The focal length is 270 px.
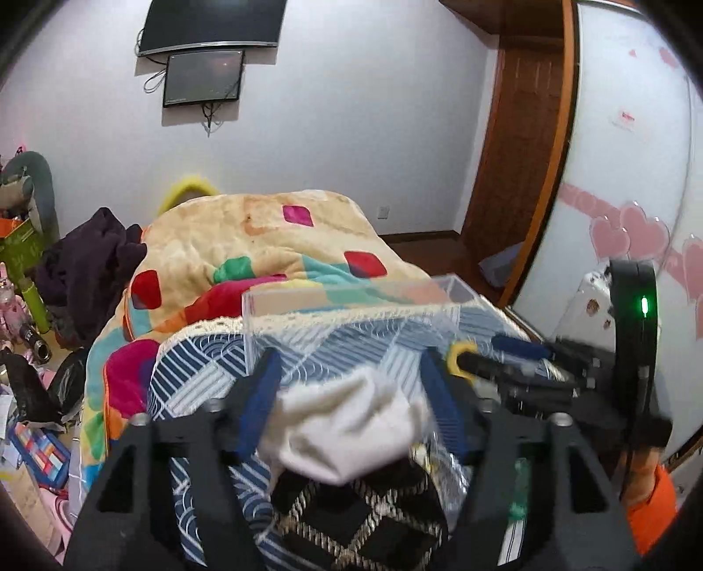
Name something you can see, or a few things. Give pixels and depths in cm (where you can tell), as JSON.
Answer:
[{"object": "white cloth", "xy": [352, 430]}, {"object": "patterned blue-and-white bedcover", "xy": [197, 373], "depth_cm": 23.3}]

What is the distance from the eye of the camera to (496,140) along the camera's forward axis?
67.43 inches

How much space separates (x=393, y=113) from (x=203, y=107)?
1154mm

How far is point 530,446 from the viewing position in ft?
0.197

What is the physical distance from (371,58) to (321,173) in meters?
0.820

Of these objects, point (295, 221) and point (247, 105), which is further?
point (247, 105)

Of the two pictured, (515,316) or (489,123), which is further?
(489,123)

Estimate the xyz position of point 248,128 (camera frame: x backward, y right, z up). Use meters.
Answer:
(-1.173, -0.542, 0.819)

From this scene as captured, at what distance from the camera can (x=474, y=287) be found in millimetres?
1728

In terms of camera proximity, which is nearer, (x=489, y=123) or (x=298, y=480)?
(x=298, y=480)

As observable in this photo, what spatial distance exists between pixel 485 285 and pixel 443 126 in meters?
1.224

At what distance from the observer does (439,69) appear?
1.395m

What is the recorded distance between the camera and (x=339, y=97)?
4.229ft

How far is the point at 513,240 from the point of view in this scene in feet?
5.861

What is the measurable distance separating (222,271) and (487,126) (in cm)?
225.2

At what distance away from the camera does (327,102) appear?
1277mm

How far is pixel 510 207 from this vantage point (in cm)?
176.0

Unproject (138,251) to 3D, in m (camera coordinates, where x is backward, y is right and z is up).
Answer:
(-0.498, -0.514, 0.079)
